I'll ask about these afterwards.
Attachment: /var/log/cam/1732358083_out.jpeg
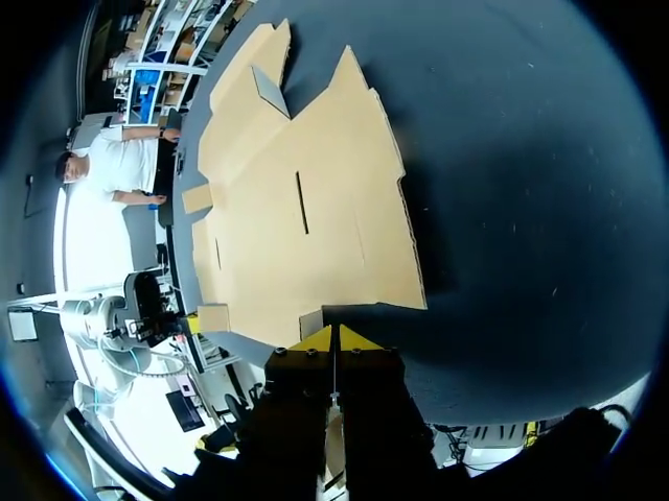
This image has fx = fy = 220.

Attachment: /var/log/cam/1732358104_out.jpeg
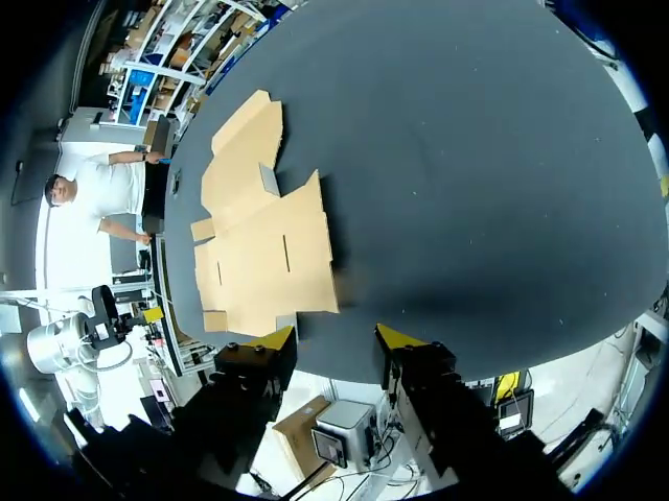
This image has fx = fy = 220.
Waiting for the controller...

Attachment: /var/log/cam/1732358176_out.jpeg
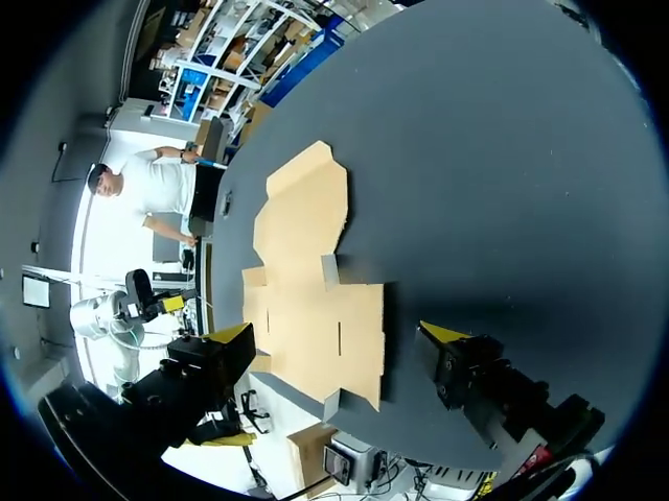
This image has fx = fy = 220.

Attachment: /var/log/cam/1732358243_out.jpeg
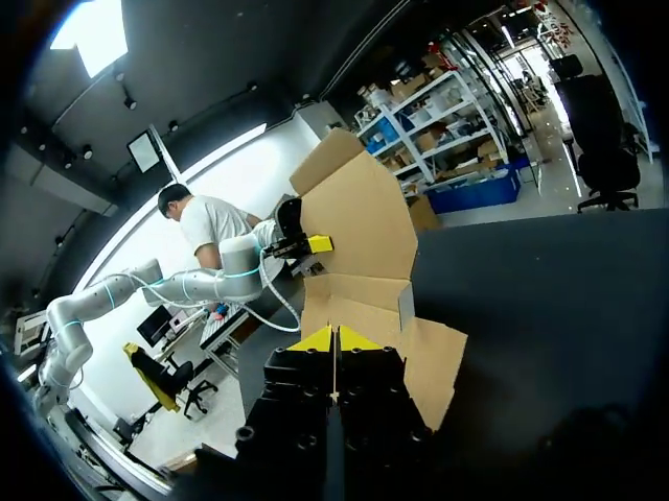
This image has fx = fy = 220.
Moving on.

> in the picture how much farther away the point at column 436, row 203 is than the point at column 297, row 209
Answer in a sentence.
It's 79.1 in farther away.
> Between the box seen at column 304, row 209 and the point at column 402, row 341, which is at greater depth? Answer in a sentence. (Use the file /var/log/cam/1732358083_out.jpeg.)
The box seen at column 304, row 209 is deeper.
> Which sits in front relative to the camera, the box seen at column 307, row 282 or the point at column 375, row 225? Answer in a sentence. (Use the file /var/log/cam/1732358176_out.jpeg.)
The point at column 375, row 225 is nearer.
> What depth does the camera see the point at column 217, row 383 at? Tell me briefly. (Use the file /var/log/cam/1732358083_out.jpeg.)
100.7 in.
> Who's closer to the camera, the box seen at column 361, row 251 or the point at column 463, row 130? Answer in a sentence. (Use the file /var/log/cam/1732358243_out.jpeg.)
That's the box seen at column 361, row 251.
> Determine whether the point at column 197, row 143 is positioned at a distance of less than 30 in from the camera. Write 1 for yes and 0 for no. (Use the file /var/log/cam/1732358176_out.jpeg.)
0
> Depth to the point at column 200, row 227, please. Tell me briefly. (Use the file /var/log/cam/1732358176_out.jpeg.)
57.7 in or so.
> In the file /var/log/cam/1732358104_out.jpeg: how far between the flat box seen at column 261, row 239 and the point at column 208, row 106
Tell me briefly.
Roughly 20.3 in.
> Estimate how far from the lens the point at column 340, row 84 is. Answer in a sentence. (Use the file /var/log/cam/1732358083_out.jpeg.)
I'd estimate 3.9 in.
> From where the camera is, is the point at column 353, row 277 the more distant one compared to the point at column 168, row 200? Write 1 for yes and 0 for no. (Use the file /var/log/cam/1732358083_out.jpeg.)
0
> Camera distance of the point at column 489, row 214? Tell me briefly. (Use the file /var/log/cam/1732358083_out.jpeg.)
Depth: 2.8 in.
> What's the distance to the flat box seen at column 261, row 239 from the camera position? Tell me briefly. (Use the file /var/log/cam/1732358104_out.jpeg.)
About 11.2 in.
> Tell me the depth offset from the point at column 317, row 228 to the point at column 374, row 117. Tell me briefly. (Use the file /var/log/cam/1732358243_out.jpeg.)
About 94.1 in further away.
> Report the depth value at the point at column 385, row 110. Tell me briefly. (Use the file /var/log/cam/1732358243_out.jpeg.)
Around 95.4 in.
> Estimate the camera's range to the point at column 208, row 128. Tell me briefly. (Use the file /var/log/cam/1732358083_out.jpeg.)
About 11.4 in from the camera.
